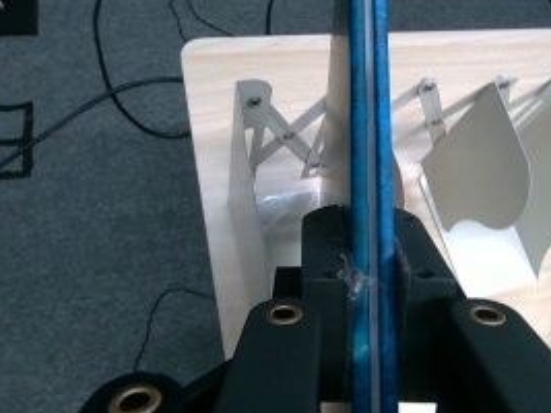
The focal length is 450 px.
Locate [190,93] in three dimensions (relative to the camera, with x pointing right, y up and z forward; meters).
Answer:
(-0.084, 0.114, 0.462)

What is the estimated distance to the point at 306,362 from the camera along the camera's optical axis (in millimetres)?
61

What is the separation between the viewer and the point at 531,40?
0.563m

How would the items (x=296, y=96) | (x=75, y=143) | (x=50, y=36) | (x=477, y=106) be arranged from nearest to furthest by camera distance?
(x=477, y=106)
(x=296, y=96)
(x=75, y=143)
(x=50, y=36)

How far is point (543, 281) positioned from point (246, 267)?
29.9 cm

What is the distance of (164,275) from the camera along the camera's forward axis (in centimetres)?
103.5

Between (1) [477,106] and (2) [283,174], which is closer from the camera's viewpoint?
(1) [477,106]

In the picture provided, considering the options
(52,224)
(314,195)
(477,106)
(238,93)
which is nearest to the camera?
(238,93)

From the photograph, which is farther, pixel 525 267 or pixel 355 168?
pixel 525 267

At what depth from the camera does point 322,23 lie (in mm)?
1403

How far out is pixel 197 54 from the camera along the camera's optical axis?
0.482m

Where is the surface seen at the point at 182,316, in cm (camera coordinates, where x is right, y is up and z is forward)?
(-20.2, -24.4, 100.5)

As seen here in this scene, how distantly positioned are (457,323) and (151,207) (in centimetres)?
107.6

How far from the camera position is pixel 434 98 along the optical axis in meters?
0.328

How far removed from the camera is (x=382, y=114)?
0.296 feet

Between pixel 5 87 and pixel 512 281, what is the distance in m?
1.234

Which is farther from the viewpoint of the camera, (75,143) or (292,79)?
(75,143)

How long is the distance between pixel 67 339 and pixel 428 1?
58.52 inches

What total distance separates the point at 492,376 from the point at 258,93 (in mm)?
246

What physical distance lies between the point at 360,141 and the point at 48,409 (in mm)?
1027

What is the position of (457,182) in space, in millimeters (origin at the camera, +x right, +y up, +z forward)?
(159, 21, 378)

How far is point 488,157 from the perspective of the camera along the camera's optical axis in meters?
0.332

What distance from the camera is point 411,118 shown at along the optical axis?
38.3 centimetres
